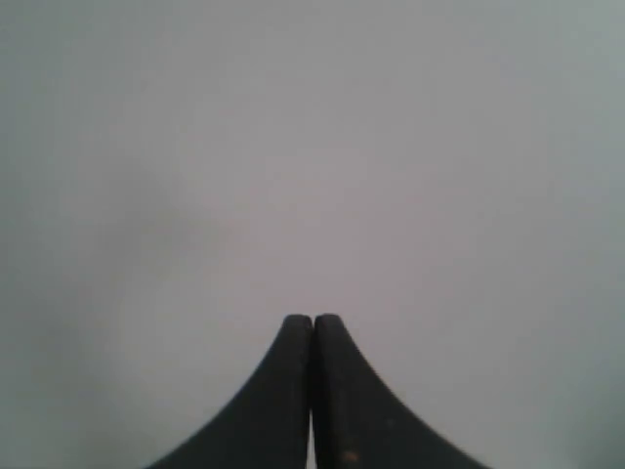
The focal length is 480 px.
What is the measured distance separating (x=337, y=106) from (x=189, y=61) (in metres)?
0.147

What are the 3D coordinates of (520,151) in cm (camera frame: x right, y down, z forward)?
(23.0, -7.0, 53.0)

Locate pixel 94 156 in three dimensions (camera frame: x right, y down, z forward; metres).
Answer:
(-0.202, -0.055, 0.451)

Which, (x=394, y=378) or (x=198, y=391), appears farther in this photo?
(x=394, y=378)

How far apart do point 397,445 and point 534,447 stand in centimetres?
67.5

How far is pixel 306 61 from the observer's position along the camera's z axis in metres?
0.469

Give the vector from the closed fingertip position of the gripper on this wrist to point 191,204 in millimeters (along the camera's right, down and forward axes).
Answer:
(-117, -43, 356)

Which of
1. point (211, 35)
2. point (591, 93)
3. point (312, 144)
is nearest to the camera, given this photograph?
point (211, 35)

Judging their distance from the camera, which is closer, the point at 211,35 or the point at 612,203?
the point at 211,35

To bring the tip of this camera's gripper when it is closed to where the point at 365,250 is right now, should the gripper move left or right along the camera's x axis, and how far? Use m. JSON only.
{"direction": "right", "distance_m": 0.060}

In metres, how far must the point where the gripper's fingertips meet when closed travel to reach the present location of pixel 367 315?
0.432

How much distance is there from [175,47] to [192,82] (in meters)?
0.034

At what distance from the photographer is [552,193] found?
553 mm

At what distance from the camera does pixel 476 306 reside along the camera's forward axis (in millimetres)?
565

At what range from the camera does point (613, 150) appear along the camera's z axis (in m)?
0.549

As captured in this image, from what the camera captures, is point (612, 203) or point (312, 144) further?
point (612, 203)

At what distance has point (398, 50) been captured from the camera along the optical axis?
1.583 feet

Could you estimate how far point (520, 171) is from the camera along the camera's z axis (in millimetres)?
539

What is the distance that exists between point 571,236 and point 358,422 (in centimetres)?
58.0

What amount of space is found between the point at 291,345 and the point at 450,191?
0.461 meters

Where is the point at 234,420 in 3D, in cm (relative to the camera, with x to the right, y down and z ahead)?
(-1.1, 3.1, 7.3)

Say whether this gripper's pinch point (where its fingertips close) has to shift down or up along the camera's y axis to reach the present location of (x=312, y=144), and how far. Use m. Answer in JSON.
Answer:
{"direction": "up", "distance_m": 0.104}

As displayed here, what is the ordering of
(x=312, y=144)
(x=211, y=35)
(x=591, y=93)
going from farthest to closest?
(x=591, y=93) > (x=312, y=144) > (x=211, y=35)

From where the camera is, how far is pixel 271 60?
18.22 inches

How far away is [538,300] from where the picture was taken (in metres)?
0.580

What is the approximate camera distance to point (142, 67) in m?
0.444

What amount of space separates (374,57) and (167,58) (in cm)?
19.8
